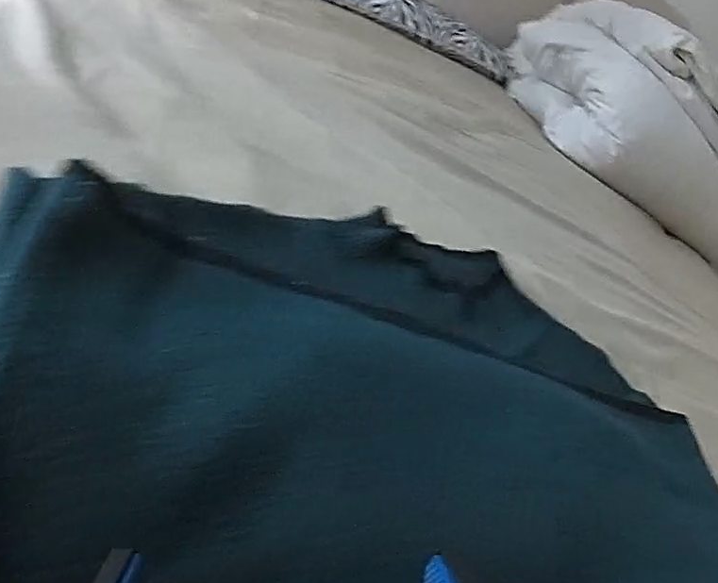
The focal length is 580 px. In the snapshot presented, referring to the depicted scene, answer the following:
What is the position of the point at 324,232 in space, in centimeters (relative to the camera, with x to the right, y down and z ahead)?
(-1.9, -3.4, 32.9)

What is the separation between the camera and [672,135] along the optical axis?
107.5 centimetres

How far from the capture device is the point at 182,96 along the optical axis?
1.310ft

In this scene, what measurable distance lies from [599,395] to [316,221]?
212 mm

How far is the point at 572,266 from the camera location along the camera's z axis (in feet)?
1.904

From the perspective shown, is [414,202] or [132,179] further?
[414,202]

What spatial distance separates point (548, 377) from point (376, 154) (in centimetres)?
25.7

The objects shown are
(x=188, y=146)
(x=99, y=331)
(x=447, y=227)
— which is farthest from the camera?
(x=447, y=227)

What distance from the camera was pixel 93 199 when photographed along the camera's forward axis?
0.741ft

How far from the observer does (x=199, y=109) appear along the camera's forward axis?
1.297ft

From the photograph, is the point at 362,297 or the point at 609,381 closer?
the point at 362,297

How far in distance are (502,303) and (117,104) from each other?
0.931ft

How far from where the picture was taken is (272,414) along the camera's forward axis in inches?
8.00

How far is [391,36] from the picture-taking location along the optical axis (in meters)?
1.265

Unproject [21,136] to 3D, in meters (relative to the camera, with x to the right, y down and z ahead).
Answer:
(-0.175, -0.092, 0.267)

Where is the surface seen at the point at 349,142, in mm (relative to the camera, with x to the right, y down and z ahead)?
(-6, -129, 490)

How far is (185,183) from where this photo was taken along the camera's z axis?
1.005 ft

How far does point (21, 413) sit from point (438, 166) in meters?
0.492

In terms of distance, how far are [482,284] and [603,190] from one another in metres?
0.834

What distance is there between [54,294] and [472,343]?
0.221m

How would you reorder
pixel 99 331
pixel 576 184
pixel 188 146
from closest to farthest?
pixel 99 331 < pixel 188 146 < pixel 576 184

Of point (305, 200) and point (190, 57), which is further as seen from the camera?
point (190, 57)

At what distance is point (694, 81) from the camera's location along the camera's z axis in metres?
1.069
